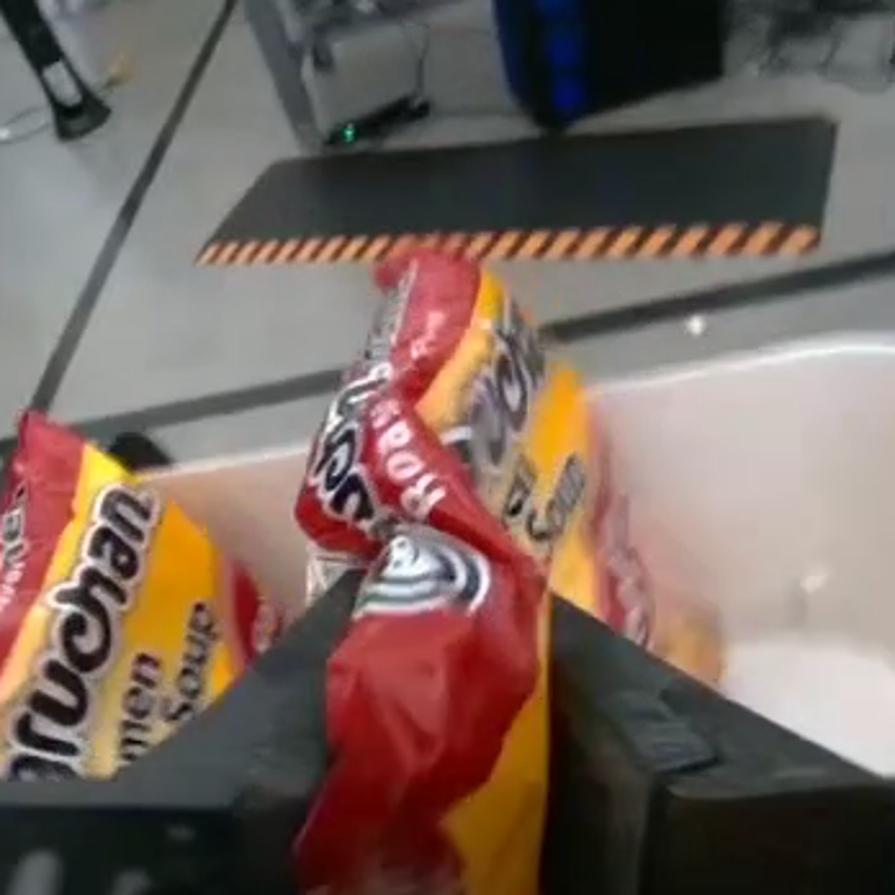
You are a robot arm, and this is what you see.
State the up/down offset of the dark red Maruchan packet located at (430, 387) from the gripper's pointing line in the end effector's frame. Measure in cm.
3.0 centimeters up
